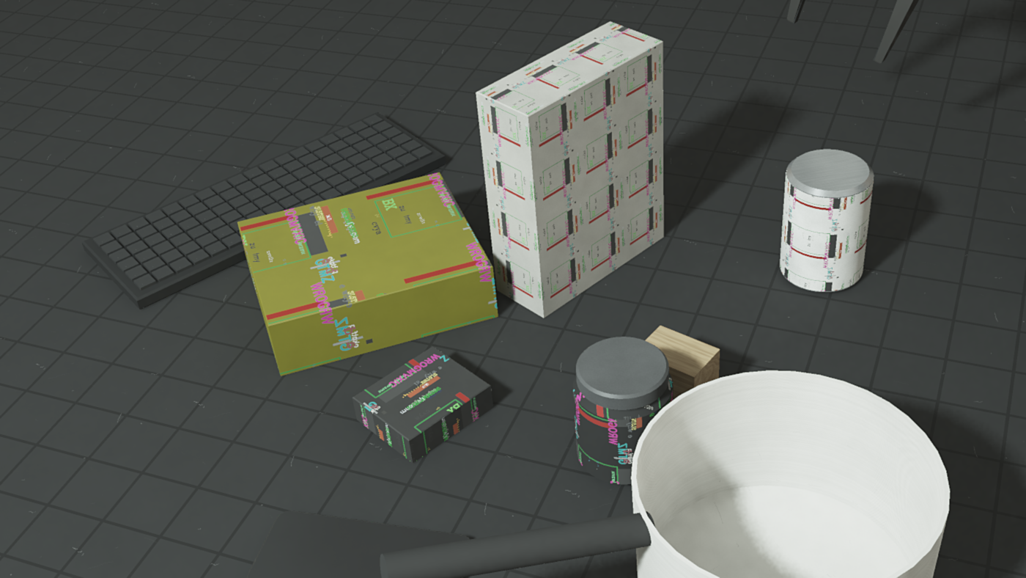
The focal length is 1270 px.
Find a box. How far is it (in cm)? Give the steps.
Location: (574, 165)
Edge pixels: (567, 45), (592, 284)
Size in the image = sqrt((592 - 567)^2 + (284 - 45)^2) = 240 px
True size: about 22.1 cm
Distance = focal length * true size / size in the image = 1270 * 22.1 / 240 = 116.9 cm
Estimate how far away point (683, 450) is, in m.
0.912
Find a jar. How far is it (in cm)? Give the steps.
Location: (617, 403)
Edge pixels: (622, 337), (622, 483)
Size in the image = 483 - 337 = 146 px
True size: about 11.1 cm
Distance = focal length * true size / size in the image = 1270 * 11.1 / 146 = 96.6 cm
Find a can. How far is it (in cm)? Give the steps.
Location: (825, 220)
Edge pixels: (821, 291), (831, 149)
Size in the image = sqrt((831 - 821)^2 + (291 - 149)^2) = 142 px
True size: about 12.6 cm
Distance = focal length * true size / size in the image = 1270 * 12.6 / 142 = 112.7 cm
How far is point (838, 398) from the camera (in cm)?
88.9
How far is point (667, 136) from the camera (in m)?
1.372
